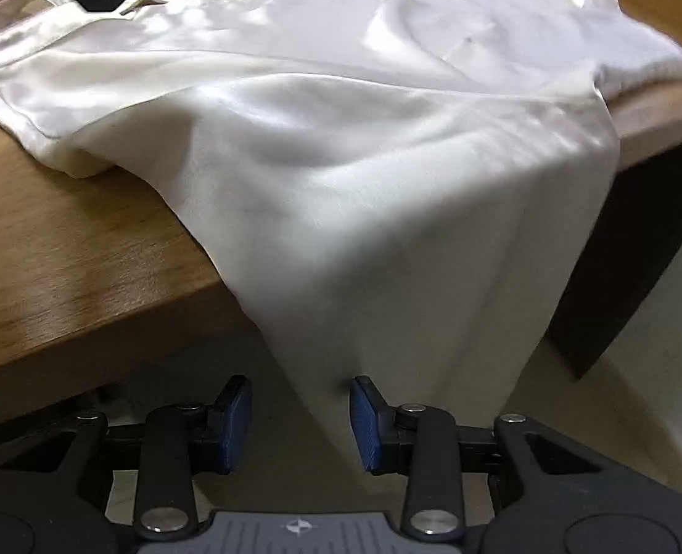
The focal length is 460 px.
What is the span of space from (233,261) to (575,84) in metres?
0.166

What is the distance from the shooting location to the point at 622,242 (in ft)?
2.267

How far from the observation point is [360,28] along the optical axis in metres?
0.224

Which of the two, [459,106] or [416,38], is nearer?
[459,106]

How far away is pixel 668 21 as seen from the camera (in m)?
0.499

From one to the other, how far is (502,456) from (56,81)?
0.219m

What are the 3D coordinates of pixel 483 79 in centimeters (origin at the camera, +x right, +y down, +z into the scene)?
(6.3, -8.6, 18.1)

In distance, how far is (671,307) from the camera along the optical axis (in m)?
0.745

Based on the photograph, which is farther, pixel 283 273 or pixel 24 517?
pixel 283 273

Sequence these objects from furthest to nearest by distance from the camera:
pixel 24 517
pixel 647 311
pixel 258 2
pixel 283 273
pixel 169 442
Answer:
pixel 647 311 → pixel 258 2 → pixel 283 273 → pixel 169 442 → pixel 24 517

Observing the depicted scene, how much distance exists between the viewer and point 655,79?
9.18 inches

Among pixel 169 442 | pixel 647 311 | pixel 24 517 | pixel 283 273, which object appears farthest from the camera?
pixel 647 311

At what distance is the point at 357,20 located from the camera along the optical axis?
0.235 metres

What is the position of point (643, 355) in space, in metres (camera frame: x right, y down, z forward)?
(0.649, 0.164, 0.824)

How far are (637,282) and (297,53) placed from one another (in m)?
0.738

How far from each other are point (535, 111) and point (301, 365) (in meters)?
0.125

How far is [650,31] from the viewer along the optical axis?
0.372 metres

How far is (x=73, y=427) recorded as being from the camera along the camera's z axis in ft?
0.245

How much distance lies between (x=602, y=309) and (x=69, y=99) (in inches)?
34.05

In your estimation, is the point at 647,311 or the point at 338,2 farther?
the point at 647,311

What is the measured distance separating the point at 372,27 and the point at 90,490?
0.241 meters

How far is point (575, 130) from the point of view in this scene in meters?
0.160

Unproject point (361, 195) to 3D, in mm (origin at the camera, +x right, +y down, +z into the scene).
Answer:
(5, -22, 122)
